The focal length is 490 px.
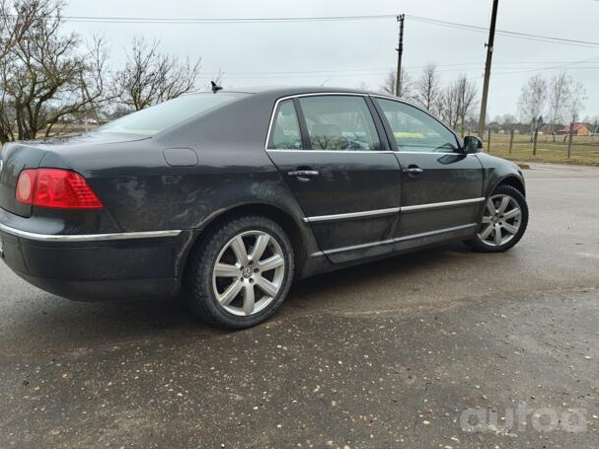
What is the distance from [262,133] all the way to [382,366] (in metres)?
1.56

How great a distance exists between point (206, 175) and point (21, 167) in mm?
984

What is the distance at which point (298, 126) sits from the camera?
3.29 m

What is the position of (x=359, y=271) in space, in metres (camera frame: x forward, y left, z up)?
(4.32, -0.53, -0.42)

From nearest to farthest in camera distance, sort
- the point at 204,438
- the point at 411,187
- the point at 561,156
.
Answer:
the point at 204,438, the point at 411,187, the point at 561,156

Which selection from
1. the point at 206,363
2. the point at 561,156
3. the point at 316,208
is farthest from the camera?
the point at 561,156

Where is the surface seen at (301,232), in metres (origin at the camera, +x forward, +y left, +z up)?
(3.21, -0.01, -0.05)

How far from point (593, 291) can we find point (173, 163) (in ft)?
11.0

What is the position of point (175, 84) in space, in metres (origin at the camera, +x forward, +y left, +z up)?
(19.30, 4.95, 5.57)

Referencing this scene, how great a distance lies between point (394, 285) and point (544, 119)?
38.3 meters

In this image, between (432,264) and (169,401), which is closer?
(169,401)

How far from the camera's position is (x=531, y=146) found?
45.4 metres

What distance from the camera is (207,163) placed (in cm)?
276

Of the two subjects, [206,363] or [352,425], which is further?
[206,363]

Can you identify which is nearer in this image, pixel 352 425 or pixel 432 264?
pixel 352 425

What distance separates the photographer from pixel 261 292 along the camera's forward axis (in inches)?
124

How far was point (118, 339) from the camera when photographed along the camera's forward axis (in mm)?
2861

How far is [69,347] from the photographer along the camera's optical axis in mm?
2744

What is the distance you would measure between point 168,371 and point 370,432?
3.54 feet

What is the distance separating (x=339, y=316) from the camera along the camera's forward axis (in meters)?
3.26

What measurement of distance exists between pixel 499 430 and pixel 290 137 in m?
2.04

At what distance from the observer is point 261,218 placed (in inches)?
119

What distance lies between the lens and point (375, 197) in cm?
358
